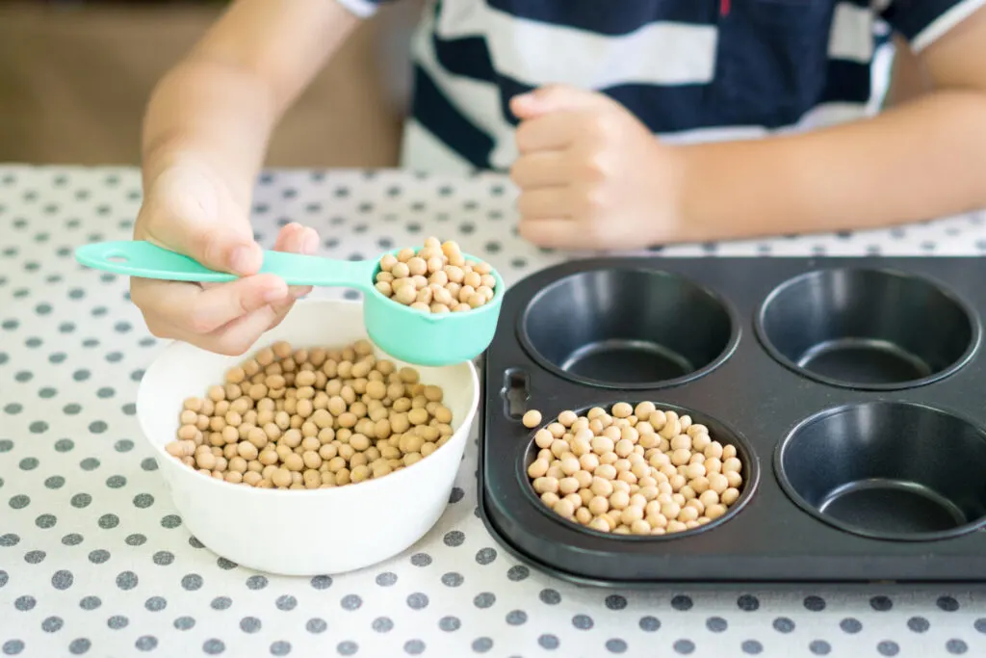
> Find the distance between the spot at (738, 115) and the empty muffin cup at (868, 328). (Unit: cm) A rough figure will do. Reply in plain English.
14 cm
> I need the depth offset of the empty muffin cup at (868, 328) relative to the muffin tin cup at (670, 537), please. (Unit: cm) A rough figure will do. Reply in plain English.
13 cm, approximately.
> I'd like the distance from the camera to the spot at (353, 408). (Unit: cm) A rough figure will do. Reply in plain English.
It's roughly 52 cm from the lens.
